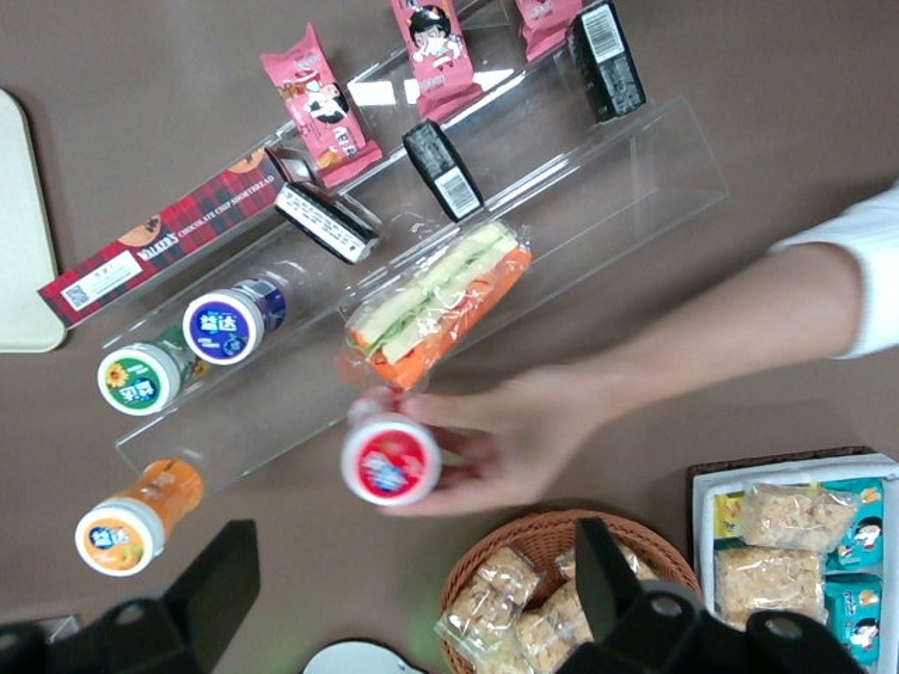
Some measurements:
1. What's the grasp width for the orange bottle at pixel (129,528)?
4.9 cm
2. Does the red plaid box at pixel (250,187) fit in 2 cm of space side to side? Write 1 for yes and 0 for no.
0
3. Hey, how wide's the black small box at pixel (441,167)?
3.0 cm
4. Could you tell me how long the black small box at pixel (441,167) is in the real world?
7.1 cm
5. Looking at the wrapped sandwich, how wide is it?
5.2 cm
